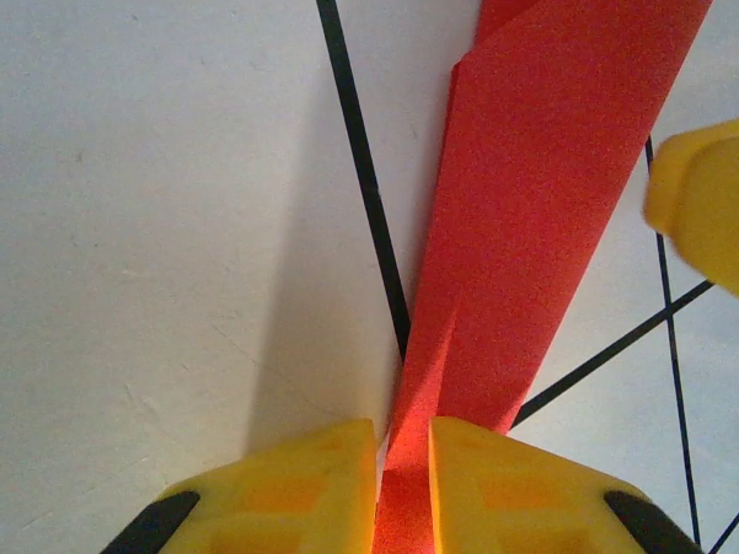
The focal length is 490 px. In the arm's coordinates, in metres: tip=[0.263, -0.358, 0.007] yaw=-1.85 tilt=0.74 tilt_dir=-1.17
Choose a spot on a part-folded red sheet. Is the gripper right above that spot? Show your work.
Part-folded red sheet: at (563, 80)
Spot straight below the gripper: (391, 435)
Gap right in the image ~ 0.039 m
Gap up in the image ~ 0.074 m
Image right, in the arm's axes = (cos(yaw), sin(yaw)) = (cos(-1.85), sin(-1.85)) = (-0.276, -0.961)
Image up, in the arm's axes = (-sin(yaw), cos(yaw)) = (0.961, -0.276)
Move = gap right * image right + gap up * image up = 0.039 * (-0.276, -0.961) + 0.074 * (0.961, -0.276) = (0.060, -0.058) m
New position = tip + move = (0.263, -0.358) + (0.060, -0.058) = (0.323, -0.416) m
Distance to move = sqrt(0.060**2 + (-0.058)**2) = 0.083 m
Lined up (within 0.02 m)? 0.083 >= 0.02, so no
